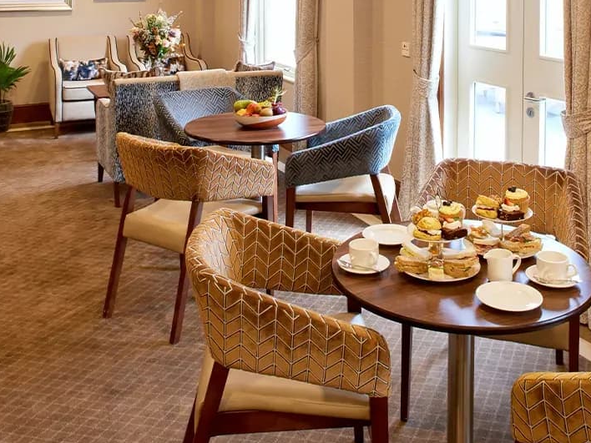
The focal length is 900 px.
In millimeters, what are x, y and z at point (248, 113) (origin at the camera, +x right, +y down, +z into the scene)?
(-269, -617, 5194)

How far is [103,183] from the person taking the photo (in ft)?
24.9

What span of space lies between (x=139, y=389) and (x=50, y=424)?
42 centimetres

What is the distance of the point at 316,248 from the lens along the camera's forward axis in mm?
3062

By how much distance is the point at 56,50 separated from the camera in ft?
33.1

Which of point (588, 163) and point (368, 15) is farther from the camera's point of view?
point (368, 15)

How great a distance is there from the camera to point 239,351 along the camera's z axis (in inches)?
98.5

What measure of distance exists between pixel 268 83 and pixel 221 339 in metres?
4.41

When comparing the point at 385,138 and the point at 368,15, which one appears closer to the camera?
the point at 385,138

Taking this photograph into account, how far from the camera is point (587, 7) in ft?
13.4

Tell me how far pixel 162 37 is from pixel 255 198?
127 inches

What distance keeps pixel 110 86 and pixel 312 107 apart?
1758 mm

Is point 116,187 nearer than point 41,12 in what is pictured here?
Yes

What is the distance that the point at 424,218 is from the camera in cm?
278

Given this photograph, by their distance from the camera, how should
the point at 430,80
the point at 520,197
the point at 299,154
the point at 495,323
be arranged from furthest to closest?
the point at 430,80 > the point at 299,154 > the point at 520,197 > the point at 495,323

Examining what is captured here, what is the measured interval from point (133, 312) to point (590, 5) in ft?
8.90

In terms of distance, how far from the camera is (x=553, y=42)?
4758 mm

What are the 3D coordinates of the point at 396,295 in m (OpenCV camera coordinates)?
(0.29, 0.21, 2.55)

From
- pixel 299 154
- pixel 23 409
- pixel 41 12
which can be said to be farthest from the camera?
pixel 41 12

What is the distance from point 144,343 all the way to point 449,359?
2.04m

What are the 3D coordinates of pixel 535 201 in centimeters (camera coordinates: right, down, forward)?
(100, -8, 371)

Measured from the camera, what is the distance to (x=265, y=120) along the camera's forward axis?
5.15 m

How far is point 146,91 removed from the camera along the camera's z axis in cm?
655
